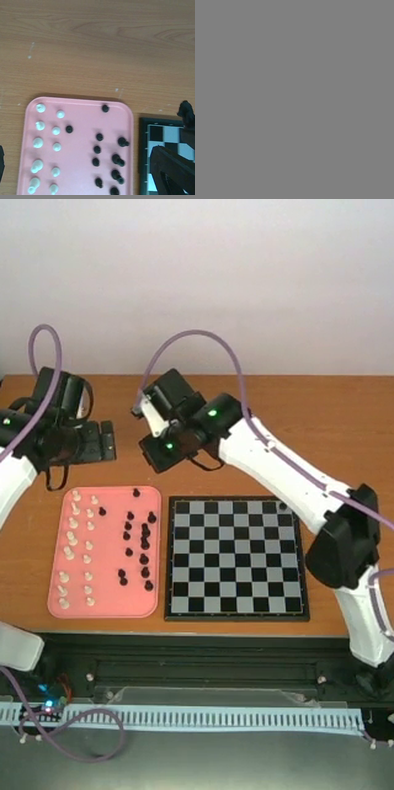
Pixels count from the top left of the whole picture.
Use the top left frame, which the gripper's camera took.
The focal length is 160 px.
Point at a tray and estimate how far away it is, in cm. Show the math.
Pixel: (77, 117)
Opposite edges: (22, 145), (133, 147)
Size in the image = sqrt((133 - 22)^2 + (147 - 145)^2) = 111 px
Real size: about 22.3 cm
Distance from the camera = focal length * real size / size in the image = 160 * 22.3 / 111 = 32.1 cm
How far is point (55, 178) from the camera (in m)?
0.311
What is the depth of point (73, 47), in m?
0.360
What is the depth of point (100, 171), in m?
0.318
